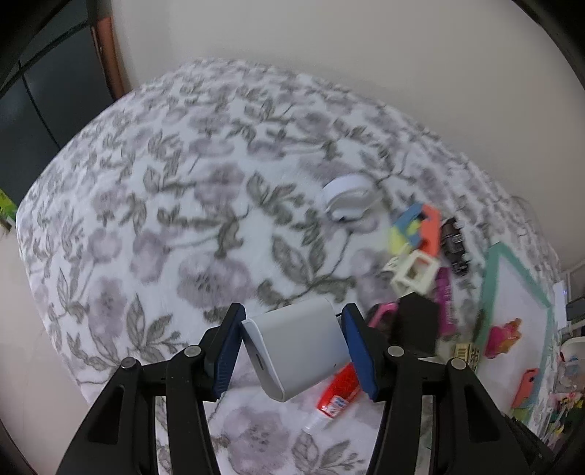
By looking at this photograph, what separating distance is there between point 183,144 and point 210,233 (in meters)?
0.169

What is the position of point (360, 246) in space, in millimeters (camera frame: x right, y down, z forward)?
(74, -6, 233)

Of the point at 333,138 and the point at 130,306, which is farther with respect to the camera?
the point at 333,138

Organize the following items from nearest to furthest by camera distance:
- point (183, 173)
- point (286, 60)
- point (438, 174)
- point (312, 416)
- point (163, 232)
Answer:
1. point (312, 416)
2. point (163, 232)
3. point (183, 173)
4. point (438, 174)
5. point (286, 60)

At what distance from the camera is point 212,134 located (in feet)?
0.956

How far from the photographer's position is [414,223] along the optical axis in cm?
23.3

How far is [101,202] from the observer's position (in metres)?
0.229

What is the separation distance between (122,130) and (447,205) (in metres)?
0.591

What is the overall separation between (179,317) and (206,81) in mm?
500

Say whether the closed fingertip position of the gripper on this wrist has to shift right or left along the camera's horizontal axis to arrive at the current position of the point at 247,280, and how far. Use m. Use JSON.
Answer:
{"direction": "left", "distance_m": 0.041}

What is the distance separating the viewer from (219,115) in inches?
12.38

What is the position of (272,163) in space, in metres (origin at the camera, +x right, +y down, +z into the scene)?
(-0.023, -0.111, 0.270)

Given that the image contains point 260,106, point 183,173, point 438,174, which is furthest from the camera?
point 260,106

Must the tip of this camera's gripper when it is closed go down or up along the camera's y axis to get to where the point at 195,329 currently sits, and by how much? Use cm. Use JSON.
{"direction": "down", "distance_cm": 3.6}

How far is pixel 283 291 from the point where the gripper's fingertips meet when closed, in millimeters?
76

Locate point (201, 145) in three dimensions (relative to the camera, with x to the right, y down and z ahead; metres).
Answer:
(-0.130, -0.153, 0.280)

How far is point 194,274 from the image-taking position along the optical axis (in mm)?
204

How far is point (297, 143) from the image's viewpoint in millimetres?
292

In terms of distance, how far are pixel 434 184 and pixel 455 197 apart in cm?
4.4

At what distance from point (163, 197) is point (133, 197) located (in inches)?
1.99

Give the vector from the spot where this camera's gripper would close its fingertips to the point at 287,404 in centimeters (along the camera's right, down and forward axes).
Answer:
(-0.3, 9.9, 3.3)

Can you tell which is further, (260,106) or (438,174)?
(260,106)

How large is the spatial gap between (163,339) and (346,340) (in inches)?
6.69

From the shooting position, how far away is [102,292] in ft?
0.600

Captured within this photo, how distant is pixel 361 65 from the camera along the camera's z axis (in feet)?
1.165

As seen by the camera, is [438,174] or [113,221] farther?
[438,174]

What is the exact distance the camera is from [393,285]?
0.212m
